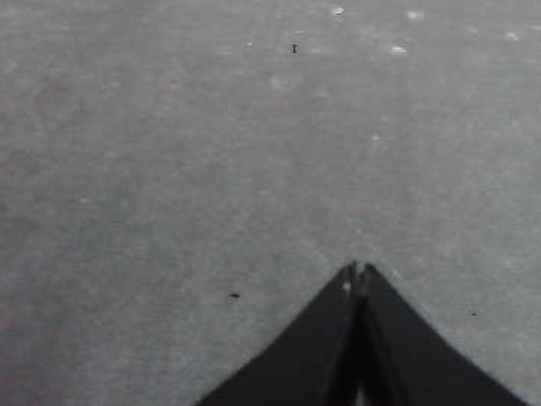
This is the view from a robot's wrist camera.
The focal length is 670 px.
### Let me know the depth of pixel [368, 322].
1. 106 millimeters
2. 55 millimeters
1

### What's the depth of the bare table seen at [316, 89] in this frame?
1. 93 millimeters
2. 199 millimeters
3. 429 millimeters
3

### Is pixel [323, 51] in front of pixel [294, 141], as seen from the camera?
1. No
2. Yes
1

